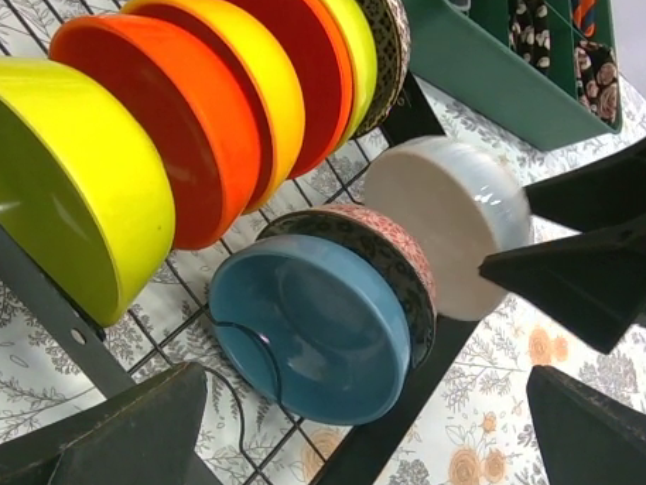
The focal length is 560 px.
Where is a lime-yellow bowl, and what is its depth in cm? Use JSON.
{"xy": [34, 135], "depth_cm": 17.7}
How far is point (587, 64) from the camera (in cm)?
60.1
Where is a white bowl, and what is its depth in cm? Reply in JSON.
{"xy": [440, 187], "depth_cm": 30.8}
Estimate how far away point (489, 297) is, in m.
0.330
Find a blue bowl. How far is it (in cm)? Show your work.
Pixel: (330, 317)
Opposite edges: (254, 243), (388, 410)
Size in the image = √((388 − 254)² + (410 − 243)²) = 214 px
Real size ≈ 11.1 cm
Depth = focal length × real size ÷ size in the image = 560 × 11.1 ÷ 214 = 29.0 cm
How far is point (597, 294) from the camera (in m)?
0.276
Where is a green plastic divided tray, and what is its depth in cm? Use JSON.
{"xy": [461, 53], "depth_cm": 46.3}
